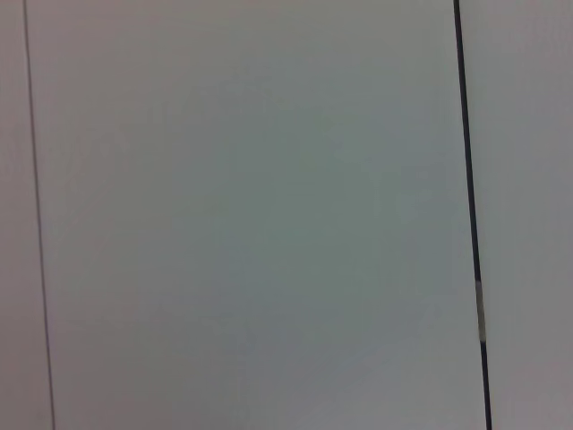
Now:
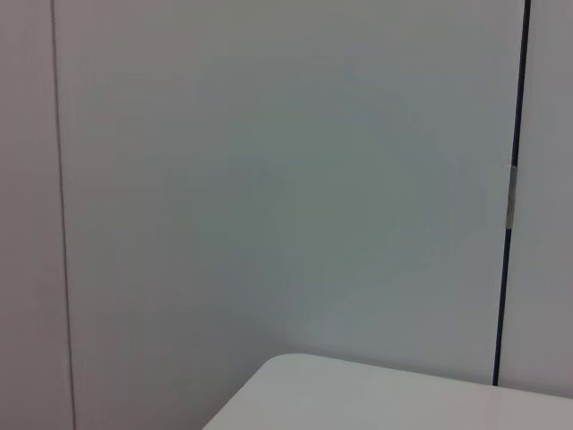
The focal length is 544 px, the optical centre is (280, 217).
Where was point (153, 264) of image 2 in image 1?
[138, 417]
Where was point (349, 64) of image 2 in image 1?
[311, 208]
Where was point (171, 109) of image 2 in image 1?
[149, 261]
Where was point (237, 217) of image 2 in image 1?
[220, 360]
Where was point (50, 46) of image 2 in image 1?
[31, 211]
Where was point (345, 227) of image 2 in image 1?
[326, 362]
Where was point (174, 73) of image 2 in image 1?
[150, 228]
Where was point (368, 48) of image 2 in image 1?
[327, 194]
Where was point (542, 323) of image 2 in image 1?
out of view
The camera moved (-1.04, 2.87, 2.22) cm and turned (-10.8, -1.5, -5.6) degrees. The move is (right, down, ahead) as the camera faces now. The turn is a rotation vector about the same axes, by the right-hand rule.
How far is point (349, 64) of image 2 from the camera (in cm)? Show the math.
Match in image 1: (311, 208)
Lens distortion: small
With the camera's turn undone = (311, 208) rotated by (10.8, 1.5, 5.6) degrees = (332, 108)
Shift in y = 108 - 64 = 44 px
Pixels from centre = 108 - 217 = -109 px
Depth = (focal length · move down - pixels from centre · move ahead) / shift = (544 · 2.87 - (-109) · 2.22) / 44 = (1561.28 - (-241.98)) / 44 = 1803.26 / 44 = 41.0 cm
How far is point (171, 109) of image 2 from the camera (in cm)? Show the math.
Match in image 1: (149, 261)
Lens distortion: small
With the camera's turn undone = (149, 261) rotated by (10.8, 1.5, 5.6) degrees = (165, 146)
Shift in y = 146 - 109 = 37 px
Pixels from centre = 146 - 217 = -71 px
Depth = (focal length · move down - pixels from centre · move ahead) / shift = (544 · 2.87 - (-71) · 2.22) / 37 = (1561.28 - (-157.62)) / 37 = 1718.9 / 37 = 46.5 cm
